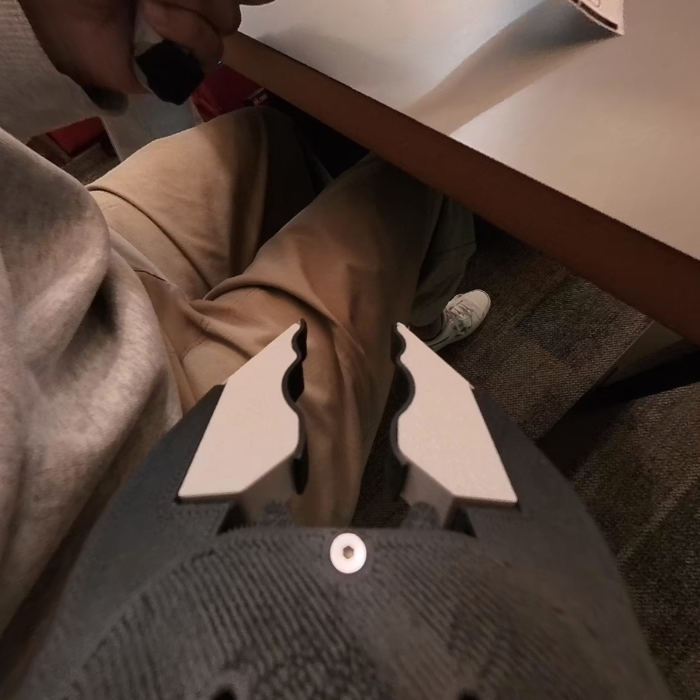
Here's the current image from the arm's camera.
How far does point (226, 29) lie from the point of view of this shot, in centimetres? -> roughly 17.1 cm
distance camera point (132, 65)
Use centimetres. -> roughly 16.9 cm
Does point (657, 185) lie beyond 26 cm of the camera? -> no
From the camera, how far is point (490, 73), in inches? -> roughly 5.9 in
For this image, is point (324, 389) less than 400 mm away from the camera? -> yes
